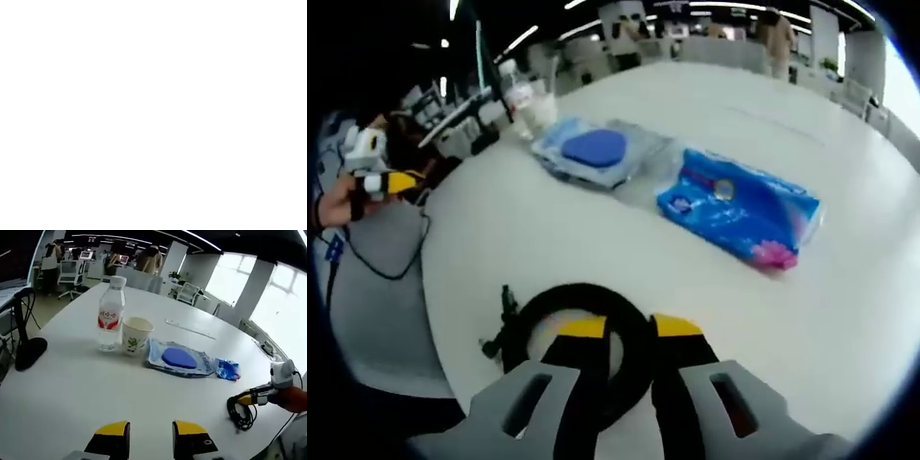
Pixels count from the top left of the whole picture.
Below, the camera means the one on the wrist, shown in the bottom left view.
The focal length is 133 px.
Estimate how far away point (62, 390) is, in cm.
19.5
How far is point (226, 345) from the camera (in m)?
0.644
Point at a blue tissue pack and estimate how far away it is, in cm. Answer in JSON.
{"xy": [227, 369], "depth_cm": 42.1}
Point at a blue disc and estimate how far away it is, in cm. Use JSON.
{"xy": [180, 358], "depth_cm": 36.4}
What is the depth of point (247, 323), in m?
2.236
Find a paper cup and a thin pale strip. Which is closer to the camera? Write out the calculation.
Paper cup: at (136, 336), depth ~ 27.9 cm
Thin pale strip: at (187, 329), depth ~ 58.8 cm
Compare the depths: 27.9 < 58.8
Closer: paper cup
